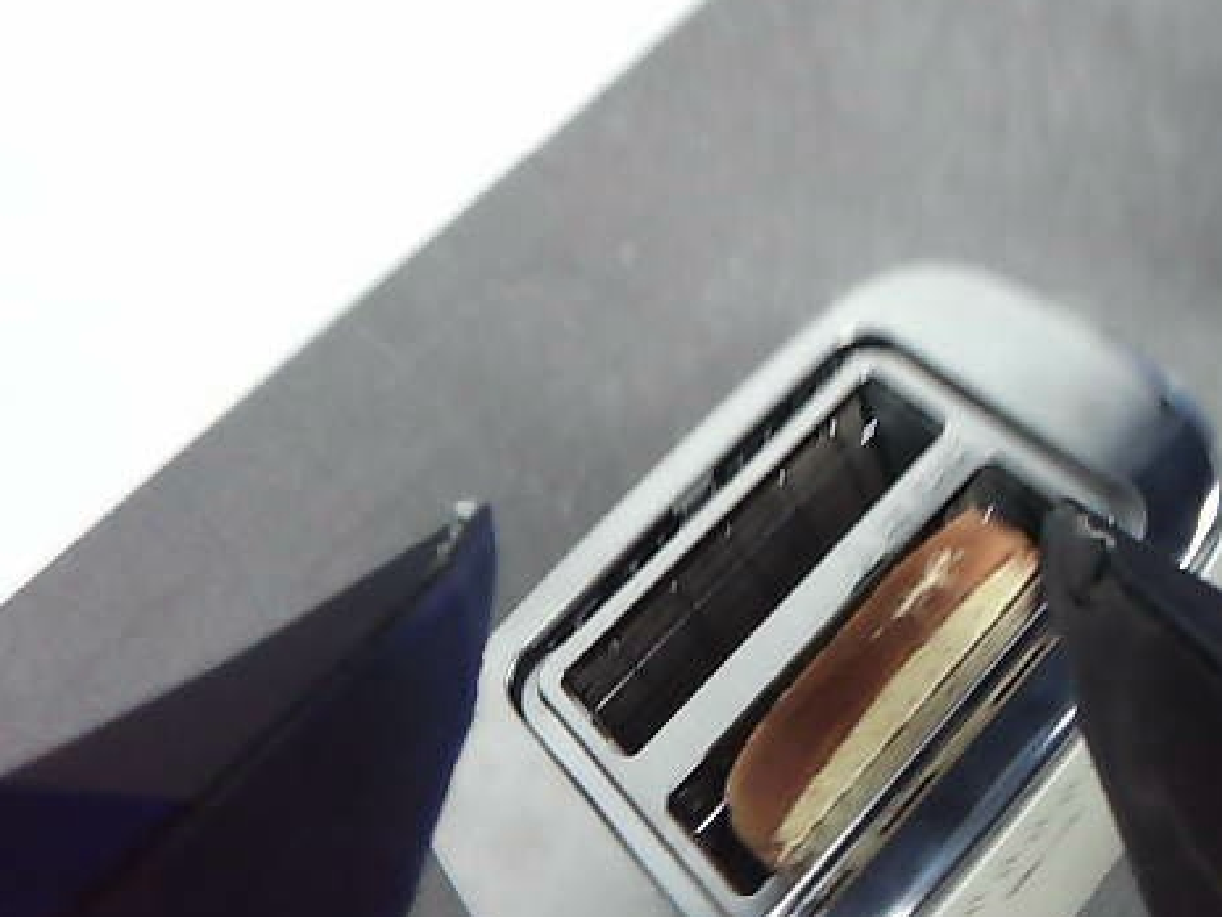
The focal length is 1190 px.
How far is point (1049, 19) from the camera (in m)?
0.753
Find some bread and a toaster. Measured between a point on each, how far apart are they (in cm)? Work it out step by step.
Bread: pixel (938, 617), depth ≈ 29.5 cm
Toaster: pixel (944, 393), depth ≈ 39.1 cm
Offset across the image ≈ 5.0 cm
Depth offset = 39.1 - 29.5 = 9.6 cm
Total distance = sqrt(offset across the image^2 + depth offset^2) = sqrt(5.0^2 + 9.6^2) = 10.8 cm
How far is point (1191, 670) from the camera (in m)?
0.096
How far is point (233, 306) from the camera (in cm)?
70.5
